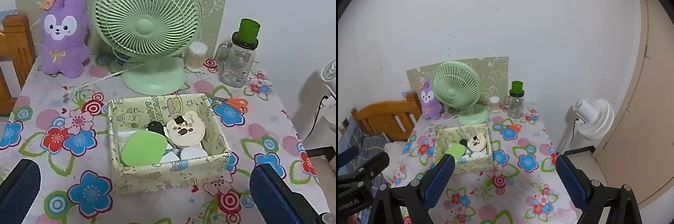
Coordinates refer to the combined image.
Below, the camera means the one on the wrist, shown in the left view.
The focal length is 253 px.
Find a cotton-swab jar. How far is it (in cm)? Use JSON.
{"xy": [197, 56], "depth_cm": 68.6}
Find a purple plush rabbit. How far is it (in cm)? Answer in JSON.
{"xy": [63, 40], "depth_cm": 60.7}
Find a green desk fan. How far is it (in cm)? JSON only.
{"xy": [146, 26], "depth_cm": 46.1}
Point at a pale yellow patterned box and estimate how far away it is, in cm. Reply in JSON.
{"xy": [173, 174], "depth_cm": 39.3}
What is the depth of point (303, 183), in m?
0.445
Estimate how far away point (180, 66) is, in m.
0.700
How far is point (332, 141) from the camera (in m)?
1.251
